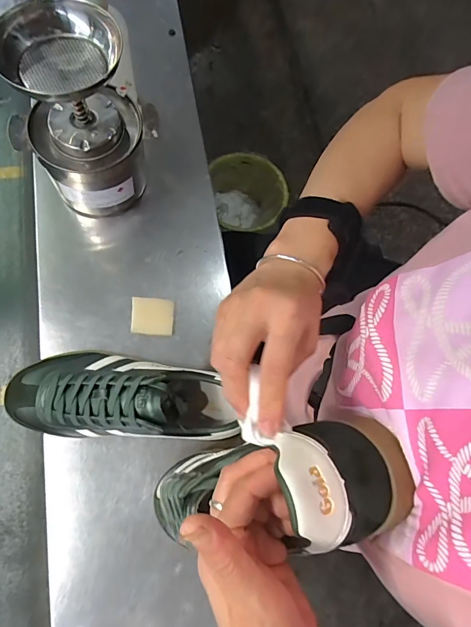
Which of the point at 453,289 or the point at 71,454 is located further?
the point at 71,454

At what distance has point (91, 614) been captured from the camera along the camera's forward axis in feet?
1.432

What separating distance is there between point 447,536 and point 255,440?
0.121 m

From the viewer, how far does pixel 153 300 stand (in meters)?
0.533

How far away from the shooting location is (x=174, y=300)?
54.4cm

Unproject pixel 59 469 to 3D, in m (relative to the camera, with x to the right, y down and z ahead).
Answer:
(-0.222, 0.196, 0.473)

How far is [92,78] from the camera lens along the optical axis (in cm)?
38.3

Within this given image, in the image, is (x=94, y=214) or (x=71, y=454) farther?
(x=94, y=214)

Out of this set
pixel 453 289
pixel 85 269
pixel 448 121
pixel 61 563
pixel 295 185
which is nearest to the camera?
pixel 453 289

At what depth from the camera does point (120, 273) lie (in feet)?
1.783

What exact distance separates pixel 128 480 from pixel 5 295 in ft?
1.049

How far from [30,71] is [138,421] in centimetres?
38.2

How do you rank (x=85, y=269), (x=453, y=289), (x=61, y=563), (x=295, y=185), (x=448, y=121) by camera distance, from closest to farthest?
1. (x=453, y=289)
2. (x=448, y=121)
3. (x=61, y=563)
4. (x=85, y=269)
5. (x=295, y=185)

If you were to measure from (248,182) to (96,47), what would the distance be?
1.044m

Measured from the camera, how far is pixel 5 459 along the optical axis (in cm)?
48.9

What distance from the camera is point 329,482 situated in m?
0.232

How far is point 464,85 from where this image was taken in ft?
1.020

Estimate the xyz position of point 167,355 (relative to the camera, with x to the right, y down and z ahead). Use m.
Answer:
(-0.094, 0.057, 0.524)

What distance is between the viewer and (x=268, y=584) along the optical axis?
0.200 metres

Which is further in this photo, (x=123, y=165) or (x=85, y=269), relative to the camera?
(x=85, y=269)

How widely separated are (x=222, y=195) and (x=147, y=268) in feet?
3.021

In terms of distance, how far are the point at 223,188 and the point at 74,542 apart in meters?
1.233

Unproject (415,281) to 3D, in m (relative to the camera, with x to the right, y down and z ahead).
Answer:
(0.128, -0.023, 0.286)
